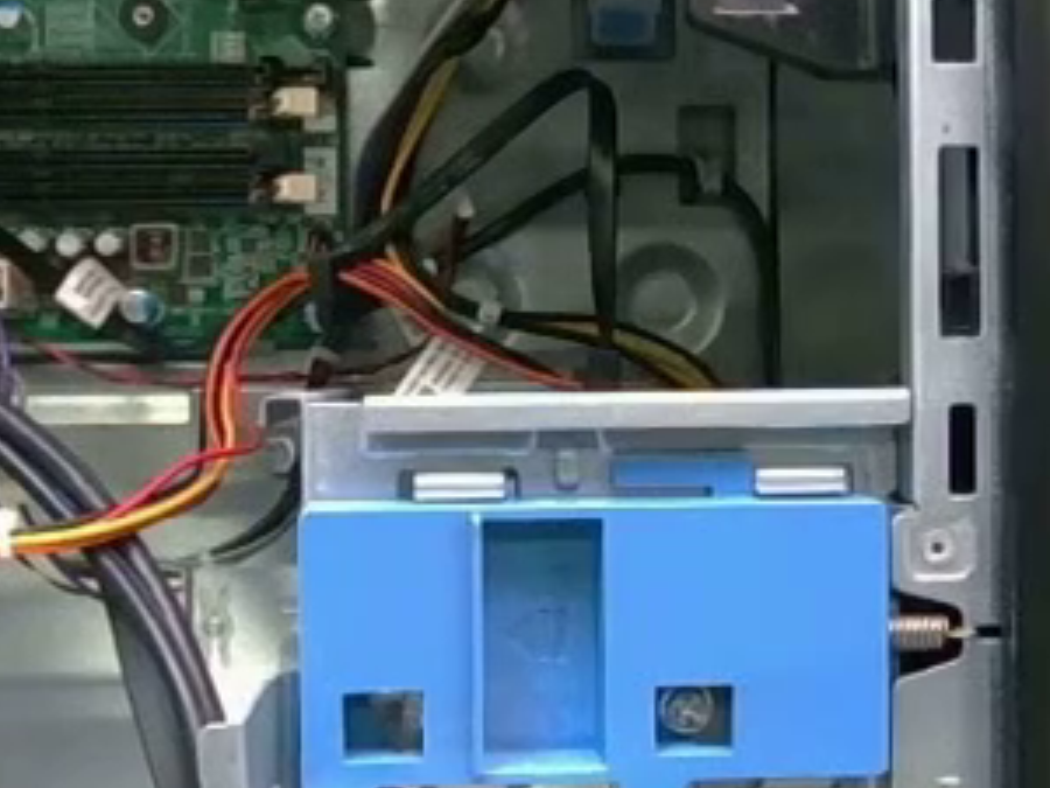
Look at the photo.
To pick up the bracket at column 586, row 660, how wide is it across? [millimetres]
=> approximately 53 millimetres
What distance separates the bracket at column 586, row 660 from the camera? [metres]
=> approximately 0.195 metres
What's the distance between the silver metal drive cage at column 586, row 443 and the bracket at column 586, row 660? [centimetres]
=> approximately 3.0 centimetres
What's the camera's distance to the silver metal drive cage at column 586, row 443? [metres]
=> approximately 0.196 metres
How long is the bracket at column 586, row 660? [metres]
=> approximately 0.080 metres
